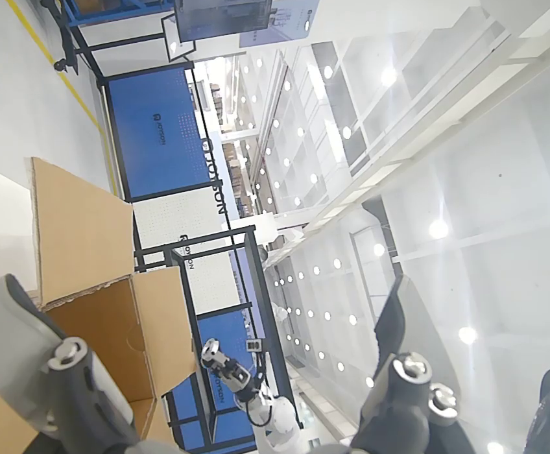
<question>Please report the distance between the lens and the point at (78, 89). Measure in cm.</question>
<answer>~271.3 cm.</answer>
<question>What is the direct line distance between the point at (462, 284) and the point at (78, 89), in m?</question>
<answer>~5.177 m.</answer>
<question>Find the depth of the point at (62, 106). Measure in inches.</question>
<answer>~89.7 in.</answer>
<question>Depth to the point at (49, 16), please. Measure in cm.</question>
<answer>~237.9 cm.</answer>
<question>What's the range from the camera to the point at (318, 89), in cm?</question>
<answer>~563.5 cm.</answer>
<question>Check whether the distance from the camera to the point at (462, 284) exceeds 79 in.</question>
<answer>Yes.</answer>
